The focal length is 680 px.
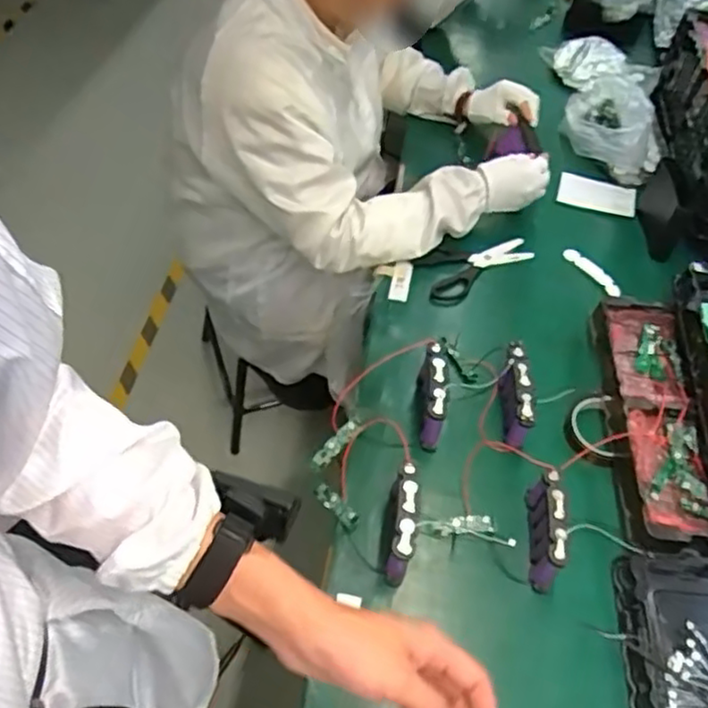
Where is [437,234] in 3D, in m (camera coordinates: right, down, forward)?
(0.130, -0.185, 1.055)

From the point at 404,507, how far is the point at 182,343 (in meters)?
1.64

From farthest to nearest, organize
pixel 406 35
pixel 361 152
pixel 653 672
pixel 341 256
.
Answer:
pixel 406 35 → pixel 361 152 → pixel 341 256 → pixel 653 672

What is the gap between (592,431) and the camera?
35.41 inches

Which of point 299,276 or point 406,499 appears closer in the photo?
point 406,499

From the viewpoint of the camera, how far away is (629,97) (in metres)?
1.24

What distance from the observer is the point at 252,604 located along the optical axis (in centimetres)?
45.4

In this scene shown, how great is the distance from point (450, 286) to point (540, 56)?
0.73m

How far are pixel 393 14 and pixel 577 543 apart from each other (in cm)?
104.0

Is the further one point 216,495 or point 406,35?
point 406,35

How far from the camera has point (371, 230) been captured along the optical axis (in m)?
1.04

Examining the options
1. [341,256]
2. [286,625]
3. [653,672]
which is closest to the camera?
[286,625]

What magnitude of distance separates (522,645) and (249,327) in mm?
787

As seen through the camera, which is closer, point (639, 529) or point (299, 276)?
point (639, 529)

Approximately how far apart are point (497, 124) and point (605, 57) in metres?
0.46

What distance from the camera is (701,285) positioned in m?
0.99

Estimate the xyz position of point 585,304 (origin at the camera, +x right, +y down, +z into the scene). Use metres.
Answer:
(0.345, -0.074, 1.015)

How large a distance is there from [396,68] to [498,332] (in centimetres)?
65.6

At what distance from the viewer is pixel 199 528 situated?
448 millimetres

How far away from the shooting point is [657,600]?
0.79 meters

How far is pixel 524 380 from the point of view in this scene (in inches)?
33.61

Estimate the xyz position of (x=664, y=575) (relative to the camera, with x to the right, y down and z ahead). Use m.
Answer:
(0.358, 0.255, 0.790)

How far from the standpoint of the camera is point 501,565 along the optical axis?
0.79m
